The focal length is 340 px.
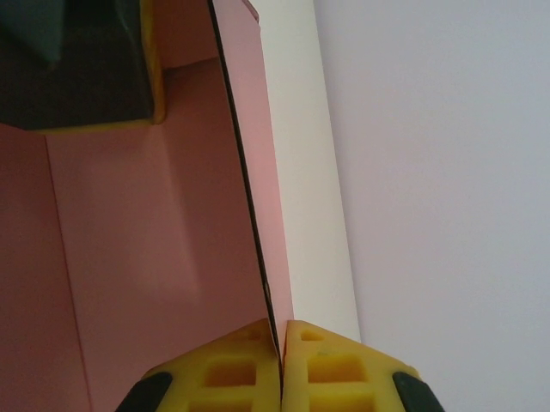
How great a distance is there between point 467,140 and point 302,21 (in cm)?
27.4

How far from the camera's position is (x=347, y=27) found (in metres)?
0.500

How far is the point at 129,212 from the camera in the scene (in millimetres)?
129

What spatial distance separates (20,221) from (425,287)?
54.0cm

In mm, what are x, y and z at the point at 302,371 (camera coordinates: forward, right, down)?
(65, 5, 32)

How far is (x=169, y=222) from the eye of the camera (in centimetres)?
12.7

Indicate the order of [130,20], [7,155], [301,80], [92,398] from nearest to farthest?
[130,20] < [7,155] < [92,398] < [301,80]

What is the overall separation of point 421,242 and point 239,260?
461mm

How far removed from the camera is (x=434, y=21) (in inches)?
17.70

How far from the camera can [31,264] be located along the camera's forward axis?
121 mm

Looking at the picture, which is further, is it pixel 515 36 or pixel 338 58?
pixel 338 58

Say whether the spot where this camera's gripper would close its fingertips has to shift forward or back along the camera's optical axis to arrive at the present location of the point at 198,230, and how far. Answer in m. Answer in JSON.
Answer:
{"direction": "forward", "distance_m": 0.032}

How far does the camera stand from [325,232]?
43.7cm

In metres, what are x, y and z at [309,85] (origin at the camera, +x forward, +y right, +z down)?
(0.430, 0.043, -0.154)

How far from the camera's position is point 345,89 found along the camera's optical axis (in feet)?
1.705

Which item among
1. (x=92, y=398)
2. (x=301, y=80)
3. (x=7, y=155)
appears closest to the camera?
(x=7, y=155)

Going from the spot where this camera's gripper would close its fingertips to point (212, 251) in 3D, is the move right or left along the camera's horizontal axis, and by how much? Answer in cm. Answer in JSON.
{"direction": "left", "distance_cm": 2.5}

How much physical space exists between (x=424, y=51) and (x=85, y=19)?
499mm

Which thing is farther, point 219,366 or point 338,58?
point 338,58

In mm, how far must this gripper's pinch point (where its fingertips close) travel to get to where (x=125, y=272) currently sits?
71

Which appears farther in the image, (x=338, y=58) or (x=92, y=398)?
(x=338, y=58)

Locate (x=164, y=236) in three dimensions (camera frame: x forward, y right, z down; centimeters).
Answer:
(12.8, -4.3, 1.2)

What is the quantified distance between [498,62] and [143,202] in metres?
0.486

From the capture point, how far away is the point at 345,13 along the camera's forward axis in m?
0.497

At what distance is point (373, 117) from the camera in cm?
51.0

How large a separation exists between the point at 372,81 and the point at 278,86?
0.222 metres

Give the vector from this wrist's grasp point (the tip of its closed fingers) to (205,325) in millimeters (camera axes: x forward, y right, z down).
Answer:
(34, -28, 10)
